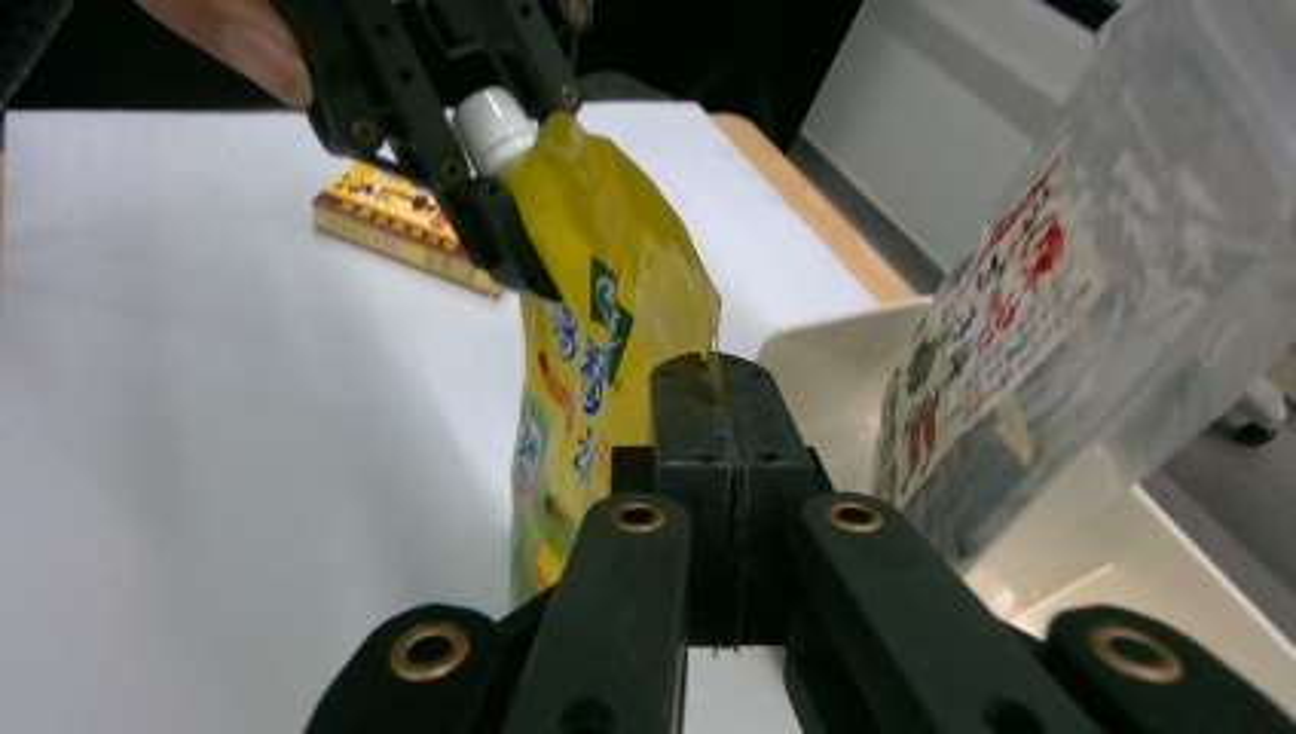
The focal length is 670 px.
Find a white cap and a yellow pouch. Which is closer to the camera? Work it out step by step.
White cap: at (493, 126), depth ≈ 17.8 cm
Yellow pouch: at (637, 313), depth ≈ 13.8 cm
Depths: 13.8 < 17.8
Closer to the camera: yellow pouch
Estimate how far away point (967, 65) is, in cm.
135.4
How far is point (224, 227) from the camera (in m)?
0.383
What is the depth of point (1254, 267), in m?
0.126
